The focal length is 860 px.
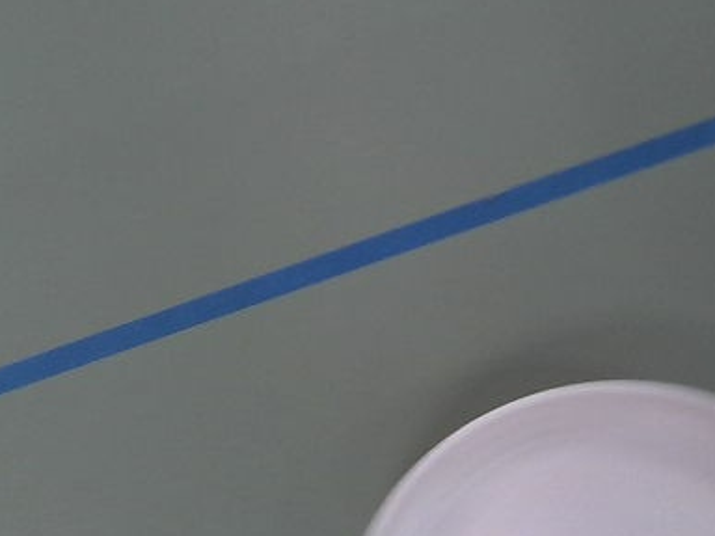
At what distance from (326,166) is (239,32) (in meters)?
0.063

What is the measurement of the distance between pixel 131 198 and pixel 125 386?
73 mm

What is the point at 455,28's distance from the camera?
1.099 feet

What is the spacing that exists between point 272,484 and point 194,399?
4.5cm

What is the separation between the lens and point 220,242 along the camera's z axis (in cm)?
33.7

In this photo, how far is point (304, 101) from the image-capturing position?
13.28 inches

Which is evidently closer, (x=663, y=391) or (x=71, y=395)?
(x=663, y=391)

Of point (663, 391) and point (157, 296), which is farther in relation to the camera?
point (157, 296)

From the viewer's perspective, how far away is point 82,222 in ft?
1.119

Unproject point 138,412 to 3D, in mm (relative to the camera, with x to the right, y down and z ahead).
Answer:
(-85, 56, 336)

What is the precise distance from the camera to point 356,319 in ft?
1.088

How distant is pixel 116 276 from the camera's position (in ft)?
1.112

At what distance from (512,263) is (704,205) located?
0.246 feet

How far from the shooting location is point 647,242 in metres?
0.325

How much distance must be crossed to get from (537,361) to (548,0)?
138mm

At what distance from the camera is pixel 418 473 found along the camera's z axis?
307 mm

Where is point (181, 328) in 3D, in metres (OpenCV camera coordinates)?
(-0.068, 0.024, 0.336)

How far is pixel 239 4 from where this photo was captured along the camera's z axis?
0.341m

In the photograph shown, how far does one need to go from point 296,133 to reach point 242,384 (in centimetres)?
10.0

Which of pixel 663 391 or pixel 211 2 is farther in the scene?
pixel 211 2

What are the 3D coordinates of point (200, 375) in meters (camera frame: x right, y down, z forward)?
(-0.061, 0.042, 0.335)
